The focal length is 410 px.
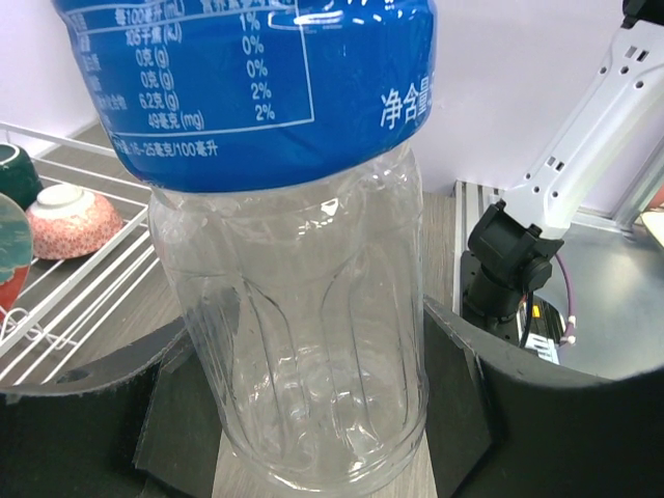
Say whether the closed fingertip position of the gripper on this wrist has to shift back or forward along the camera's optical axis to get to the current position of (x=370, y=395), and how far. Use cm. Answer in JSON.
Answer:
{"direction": "back", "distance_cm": 4.8}

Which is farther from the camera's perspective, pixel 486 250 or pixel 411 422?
pixel 486 250

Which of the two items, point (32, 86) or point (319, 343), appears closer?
point (319, 343)

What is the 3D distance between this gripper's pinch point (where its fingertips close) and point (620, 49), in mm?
367

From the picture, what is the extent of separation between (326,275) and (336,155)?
2.8 centimetres

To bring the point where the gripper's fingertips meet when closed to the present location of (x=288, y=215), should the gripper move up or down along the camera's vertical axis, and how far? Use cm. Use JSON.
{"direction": "up", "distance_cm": 2.5}

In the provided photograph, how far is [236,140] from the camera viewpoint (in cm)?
6.0

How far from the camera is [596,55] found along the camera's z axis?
58.4cm

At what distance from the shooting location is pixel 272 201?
7.4cm

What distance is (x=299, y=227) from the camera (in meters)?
0.077

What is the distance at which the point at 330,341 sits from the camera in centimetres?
9.2

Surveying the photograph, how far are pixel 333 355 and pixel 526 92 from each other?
2.233ft

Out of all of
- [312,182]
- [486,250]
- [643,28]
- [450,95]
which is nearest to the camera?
[312,182]

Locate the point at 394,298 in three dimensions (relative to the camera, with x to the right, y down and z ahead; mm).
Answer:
(15, 11, 97)

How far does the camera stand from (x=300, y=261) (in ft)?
0.263

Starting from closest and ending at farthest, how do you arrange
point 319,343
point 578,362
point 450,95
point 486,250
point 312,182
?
point 312,182
point 319,343
point 486,250
point 578,362
point 450,95

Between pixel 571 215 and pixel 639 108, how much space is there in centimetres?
10.6

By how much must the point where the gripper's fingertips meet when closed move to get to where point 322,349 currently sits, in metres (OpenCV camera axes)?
(0.001, 0.004, -0.057)

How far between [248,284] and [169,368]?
0.96 inches

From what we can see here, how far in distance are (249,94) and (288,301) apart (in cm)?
4.3

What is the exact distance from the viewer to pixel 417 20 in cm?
6.3

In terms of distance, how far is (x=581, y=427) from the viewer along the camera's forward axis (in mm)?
51

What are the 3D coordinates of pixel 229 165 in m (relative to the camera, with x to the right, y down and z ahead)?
(-0.016, -0.013, 0.062)

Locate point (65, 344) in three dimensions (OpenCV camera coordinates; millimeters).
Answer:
(-280, 98, 423)

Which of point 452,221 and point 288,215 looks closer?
point 288,215

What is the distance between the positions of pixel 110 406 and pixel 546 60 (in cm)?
71.4

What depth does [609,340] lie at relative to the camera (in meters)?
0.511
